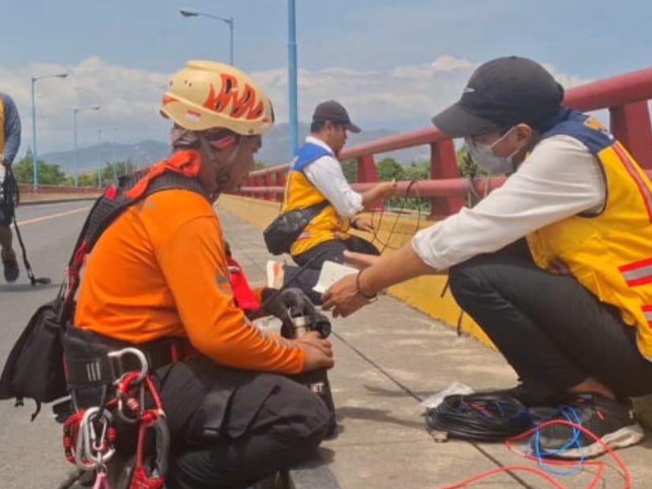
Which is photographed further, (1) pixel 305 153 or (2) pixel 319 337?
(1) pixel 305 153

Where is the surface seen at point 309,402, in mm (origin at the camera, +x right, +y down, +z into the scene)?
(-54, 526, 3023)

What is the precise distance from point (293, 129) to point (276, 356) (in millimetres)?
17536

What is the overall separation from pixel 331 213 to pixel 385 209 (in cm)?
182

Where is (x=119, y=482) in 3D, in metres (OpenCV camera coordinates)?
(-0.63, 0.72, 2.79)

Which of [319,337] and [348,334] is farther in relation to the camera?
[348,334]

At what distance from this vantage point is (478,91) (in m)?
3.23

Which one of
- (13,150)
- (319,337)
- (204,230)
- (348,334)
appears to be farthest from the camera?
(13,150)

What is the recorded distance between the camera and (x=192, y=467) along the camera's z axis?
2.97m

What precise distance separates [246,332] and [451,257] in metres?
0.77

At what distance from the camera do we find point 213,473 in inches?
117

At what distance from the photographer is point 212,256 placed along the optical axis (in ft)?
9.31

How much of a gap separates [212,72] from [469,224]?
102 cm

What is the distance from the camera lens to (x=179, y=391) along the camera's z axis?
293 centimetres

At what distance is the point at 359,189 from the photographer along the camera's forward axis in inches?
303

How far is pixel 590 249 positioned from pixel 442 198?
325 cm

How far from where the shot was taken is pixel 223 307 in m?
2.83

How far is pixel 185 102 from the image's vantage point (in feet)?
10.0

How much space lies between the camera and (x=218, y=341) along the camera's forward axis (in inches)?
111

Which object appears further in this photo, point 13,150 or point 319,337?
point 13,150

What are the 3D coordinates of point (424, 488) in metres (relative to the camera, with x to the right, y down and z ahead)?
(0.30, 0.75, 2.79)

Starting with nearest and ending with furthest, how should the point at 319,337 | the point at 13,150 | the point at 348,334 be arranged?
the point at 319,337 → the point at 348,334 → the point at 13,150

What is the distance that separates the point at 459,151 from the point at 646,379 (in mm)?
3478
